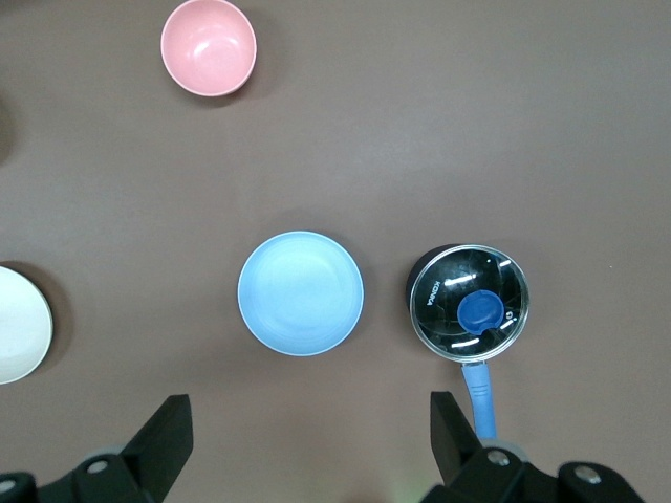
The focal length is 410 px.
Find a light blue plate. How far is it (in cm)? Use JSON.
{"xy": [299, 285], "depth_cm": 66.6}
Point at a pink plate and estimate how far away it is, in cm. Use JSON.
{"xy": [208, 41], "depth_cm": 63.0}
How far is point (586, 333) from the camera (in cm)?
67.1
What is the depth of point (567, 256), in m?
0.66
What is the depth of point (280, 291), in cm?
66.7
